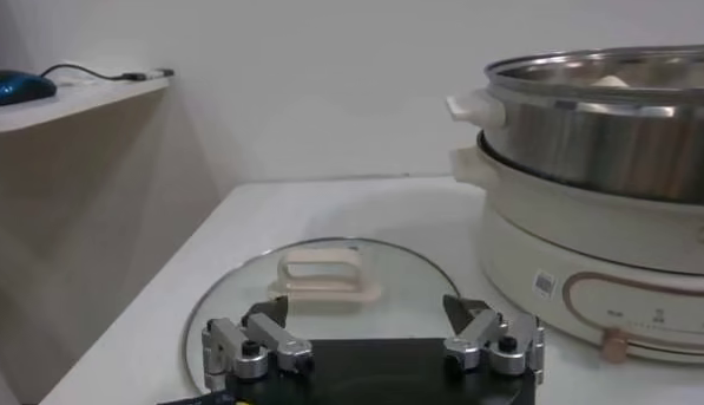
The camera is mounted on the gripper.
So how far is the point at (15, 353) from the point at (146, 366)? Answer in centimeters. A rough figure will do. Return JSON.
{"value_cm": 98}
depth from camera for the point at (426, 282)
Answer in centimeters. A rough figure will do. Return JSON.
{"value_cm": 43}
What distance separates the point at (97, 117) from the camera? Answer in centimeters. A rough figure will do. Return JSON.
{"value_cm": 72}
How far apart are the point at (412, 149) and the point at (97, 117) in real space, point to point? Answer in centimeters. A rough figure will do. Return JSON.
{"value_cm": 59}
Any idea how far the point at (574, 373) is from the point at (386, 170)? Answer in centimeters. A rough figure will do. Return JSON.
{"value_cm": 48}
Is the point at (386, 170) nearer than 150 cm to the camera or not? Return JSON.
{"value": true}
Which one is more distant from the lens: the point at (15, 353) or the point at (574, 373)? Return JSON.
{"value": "point at (15, 353)"}
closest to cam between the point at (412, 149) and the point at (146, 366)? Return JSON.
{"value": "point at (146, 366)"}
